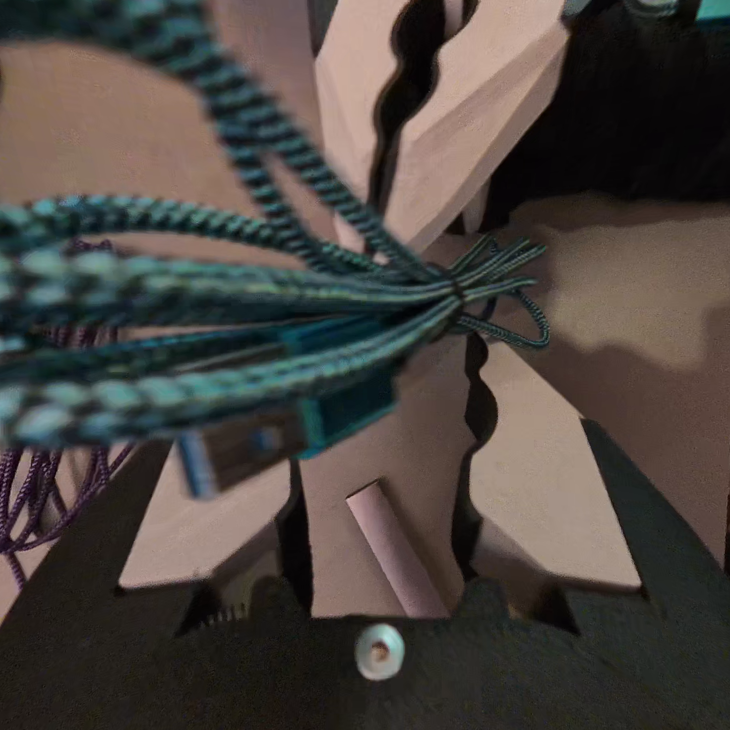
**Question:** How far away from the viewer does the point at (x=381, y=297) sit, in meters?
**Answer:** 0.073 meters

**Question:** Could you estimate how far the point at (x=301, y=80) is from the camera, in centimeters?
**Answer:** 25.7 centimeters

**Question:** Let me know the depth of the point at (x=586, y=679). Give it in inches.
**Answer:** 1.8 inches

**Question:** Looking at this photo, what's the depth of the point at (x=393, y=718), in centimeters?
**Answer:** 4.3 centimeters

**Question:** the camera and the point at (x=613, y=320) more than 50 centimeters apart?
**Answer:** No

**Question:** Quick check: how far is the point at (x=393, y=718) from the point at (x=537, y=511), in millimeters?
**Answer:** 39 millimeters

